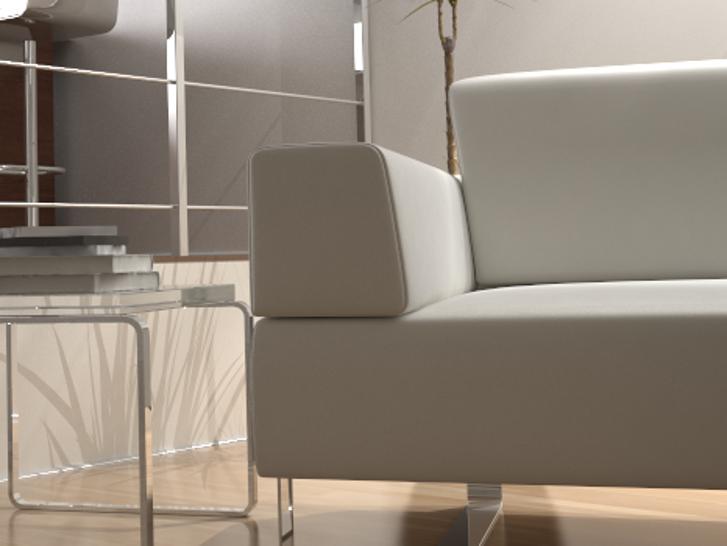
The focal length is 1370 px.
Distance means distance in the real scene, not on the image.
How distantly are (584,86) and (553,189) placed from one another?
0.18m

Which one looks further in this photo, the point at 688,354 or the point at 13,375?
the point at 13,375

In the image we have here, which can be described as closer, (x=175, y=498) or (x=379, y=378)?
(x=379, y=378)

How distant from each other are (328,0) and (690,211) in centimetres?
203

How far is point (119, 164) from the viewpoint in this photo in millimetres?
4449

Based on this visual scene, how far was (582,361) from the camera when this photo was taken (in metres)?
1.53

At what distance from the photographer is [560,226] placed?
7.02 ft

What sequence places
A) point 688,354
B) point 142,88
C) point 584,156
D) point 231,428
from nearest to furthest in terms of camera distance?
1. point 688,354
2. point 584,156
3. point 231,428
4. point 142,88

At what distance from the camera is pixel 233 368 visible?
3.34 meters

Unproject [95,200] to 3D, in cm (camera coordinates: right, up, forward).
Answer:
(-90, 24, 452)

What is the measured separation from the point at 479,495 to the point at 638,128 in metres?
0.72

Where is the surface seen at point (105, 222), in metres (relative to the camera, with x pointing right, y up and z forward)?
(-0.86, 0.17, 4.49)

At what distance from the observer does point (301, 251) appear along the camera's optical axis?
62.7 inches

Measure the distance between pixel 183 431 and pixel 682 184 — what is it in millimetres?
1493

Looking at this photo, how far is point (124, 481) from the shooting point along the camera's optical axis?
9.05 ft

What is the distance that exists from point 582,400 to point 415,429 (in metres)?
0.19

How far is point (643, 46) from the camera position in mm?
3358

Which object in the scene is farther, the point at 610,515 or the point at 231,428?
the point at 231,428

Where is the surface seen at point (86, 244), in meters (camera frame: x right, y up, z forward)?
(-0.41, 0.04, 1.98)

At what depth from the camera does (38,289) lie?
1956mm

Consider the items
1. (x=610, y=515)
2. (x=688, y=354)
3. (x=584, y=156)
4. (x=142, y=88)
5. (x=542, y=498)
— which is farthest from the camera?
(x=142, y=88)

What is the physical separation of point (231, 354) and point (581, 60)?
1138 millimetres

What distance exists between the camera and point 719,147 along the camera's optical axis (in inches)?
83.3
